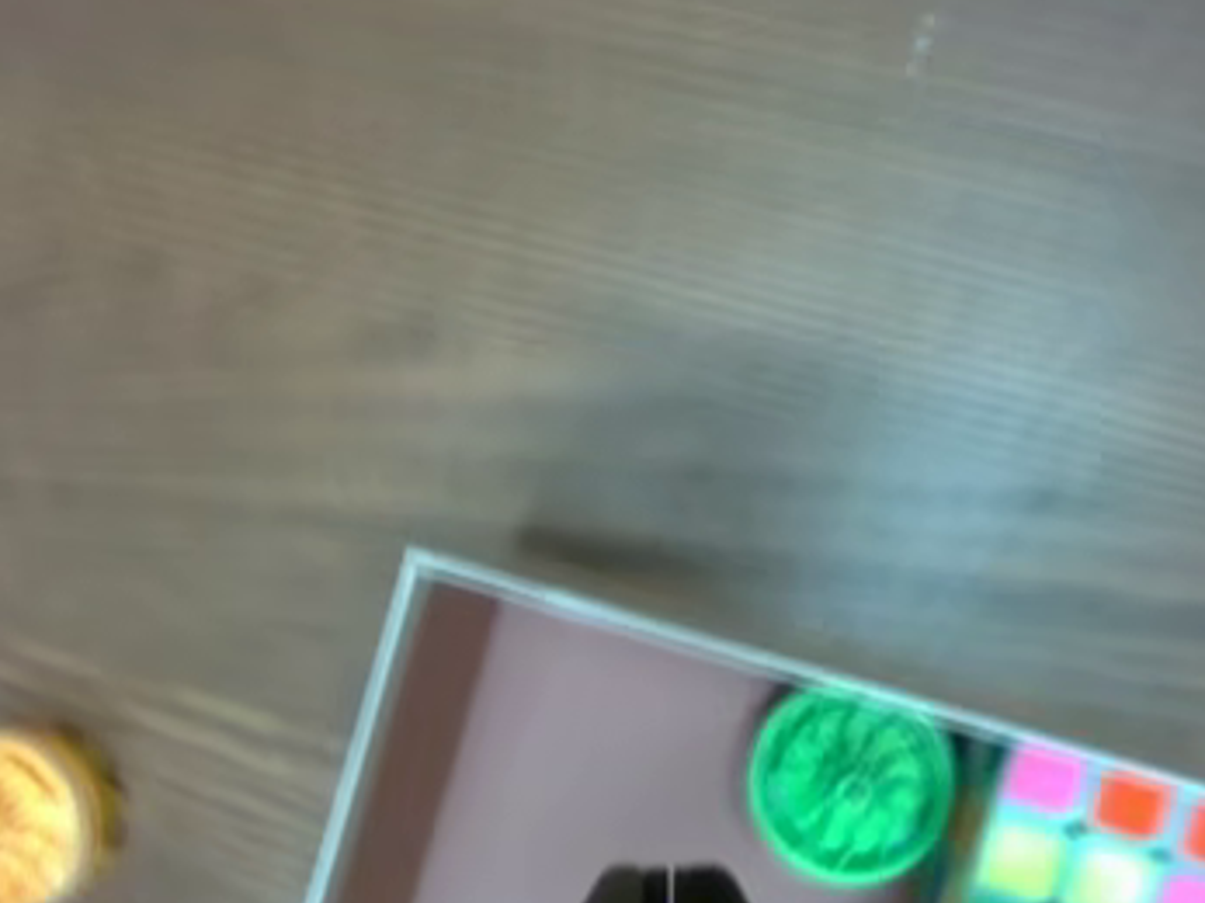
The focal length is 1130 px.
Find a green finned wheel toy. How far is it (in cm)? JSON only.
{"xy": [852, 776], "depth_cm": 28.3}
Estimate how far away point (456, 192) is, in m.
0.322
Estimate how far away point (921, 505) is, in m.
0.306
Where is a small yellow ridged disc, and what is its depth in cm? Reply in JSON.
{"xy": [5, 817], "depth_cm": 30.6}
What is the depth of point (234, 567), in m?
0.325
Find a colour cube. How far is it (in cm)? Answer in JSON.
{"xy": [1092, 883], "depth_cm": 24.4}
